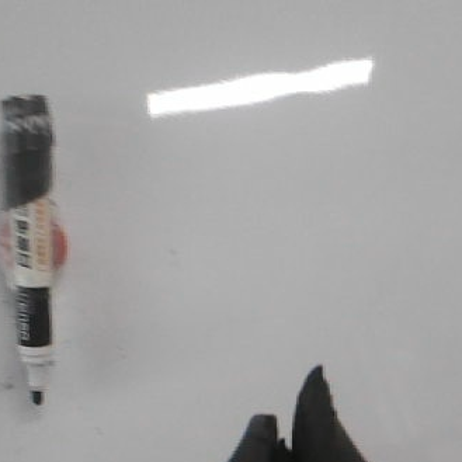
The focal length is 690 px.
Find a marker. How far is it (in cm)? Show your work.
Position in the image: (25, 120)
Opposite edges: (26, 95), (39, 403)
Span in the image = sqrt((39 - 26)^2 + (403 - 95)^2) = 308 px
Actual span: about 13.9 cm
Distance from the camera = focal length * actual span / span in the image = 690 * 13.9 / 308 = 31.1 cm
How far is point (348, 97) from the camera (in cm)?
34.9
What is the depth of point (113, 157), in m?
0.328
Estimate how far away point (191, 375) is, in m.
0.362
